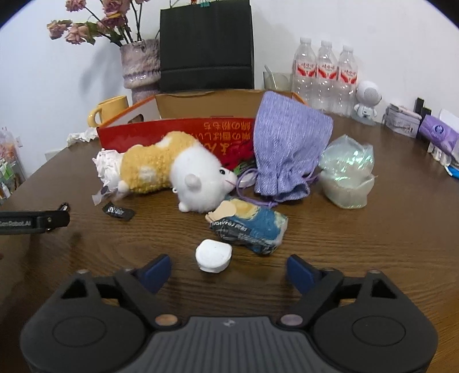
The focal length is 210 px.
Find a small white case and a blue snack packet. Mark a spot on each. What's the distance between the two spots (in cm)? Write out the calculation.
Small white case: at (213, 255), depth ~ 16.4 cm
Blue snack packet: at (252, 227), depth ~ 17.5 cm
Offset in the image plane ~ 3.8 cm
Depth offset = 17.5 - 16.4 = 1.1 cm
Straight-line distance = sqrt(offset in the image plane**2 + depth offset**2) = sqrt(3.8**2 + 1.1**2) = 4.0 cm
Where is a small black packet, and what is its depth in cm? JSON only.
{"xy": [117, 212], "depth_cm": 21.4}
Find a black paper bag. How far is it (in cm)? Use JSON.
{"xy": [206, 49], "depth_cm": 43.6}
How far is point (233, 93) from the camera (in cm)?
42.0
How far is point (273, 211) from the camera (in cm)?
19.0
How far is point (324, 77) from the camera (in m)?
0.467
